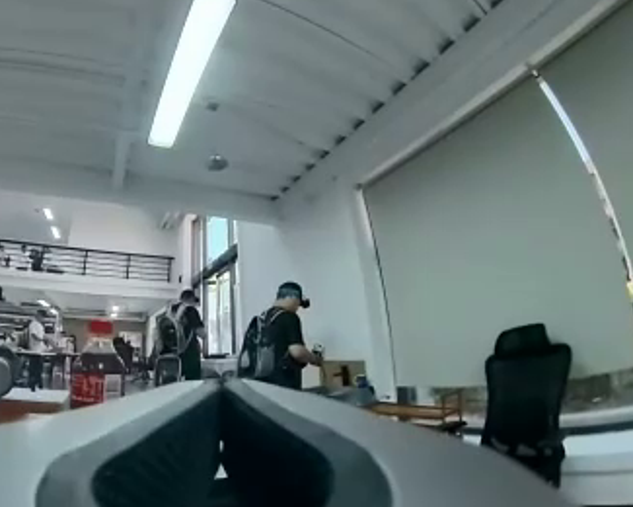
Prompt: does point column 108, row 180 sit further than 2 m away from the lens
Reply YES or NO.
Response: YES

Prompt: Find out if point column 466, row 100 is farther than 2.6 m from the camera
Reply YES or NO.
Response: NO

Prompt: Between point column 88, row 30 and point column 421, row 32, which is further from where the shot was taken? Answer in a sentence.
Response: The farther one is point column 421, row 32.

Prompt: Camera-to-point column 20, row 20 range? I need it in metres. Tell me briefly.
Response: Around 0.80 m.

